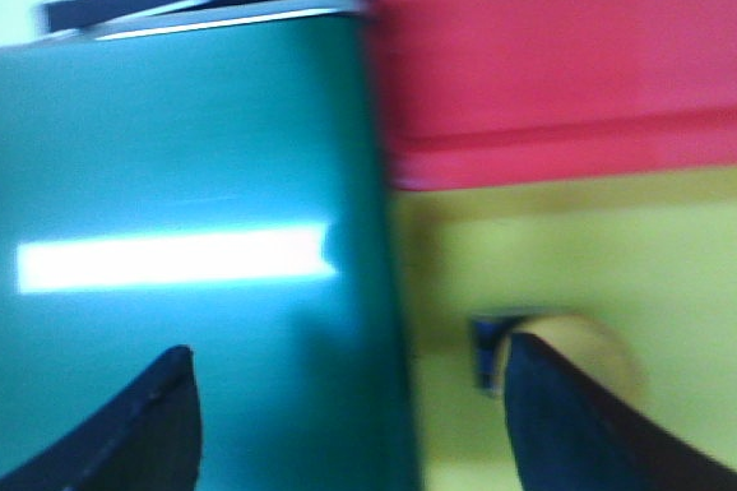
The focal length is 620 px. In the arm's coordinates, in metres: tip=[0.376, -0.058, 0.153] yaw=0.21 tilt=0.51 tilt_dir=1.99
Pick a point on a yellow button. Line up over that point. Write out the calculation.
Yellow button: at (587, 338)
Where the gripper would land: (383, 358)
Gap right in the picture ≈ 0.056 m
Gap up in the picture ≈ 0.004 m
Picture right, in the arm's axes = (cos(yaw), sin(yaw)) = (cos(0.21), sin(0.21)) = (0.978, 0.208)
Picture up, in the arm's axes = (-sin(yaw), cos(yaw)) = (-0.208, 0.978)
Move = gap right × picture right + gap up × picture up = 0.056 × (0.978, 0.208) + 0.004 × (-0.208, 0.978) = (0.054, 0.016) m
New position = tip + move = (0.376, -0.058) + (0.054, 0.016) = (0.430, -0.042) m
Distance to move = √(0.054² + 0.016²) = 0.056 m
Lined up before the move (within 0.02 m)? 0.056 ≥ 0.02, so no
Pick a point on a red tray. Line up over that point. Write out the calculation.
Red tray: at (555, 40)
Where the gripper would land: (383, 358)
Gap right in the picture ≈ 0.069 m
Gap up in the picture ≈ 0.119 m
Picture right, in the arm's axes = (cos(yaw), sin(yaw)) = (cos(0.21), sin(0.21)) = (0.978, 0.208)
Picture up, in the arm's axes = (-sin(yaw), cos(yaw)) = (-0.208, 0.978)
Move = gap right × picture right + gap up × picture up = 0.069 × (0.978, 0.208) + 0.119 × (-0.208, 0.978) = (0.043, 0.131) m
New position = tip + move = (0.376, -0.058) + (0.043, 0.131) = (0.419, 0.073) m
Distance to move = √(0.043² + 0.131²) = 0.138 m
Lined up before the move (within 0.02 m)? 0.138 ≥ 0.02, so no
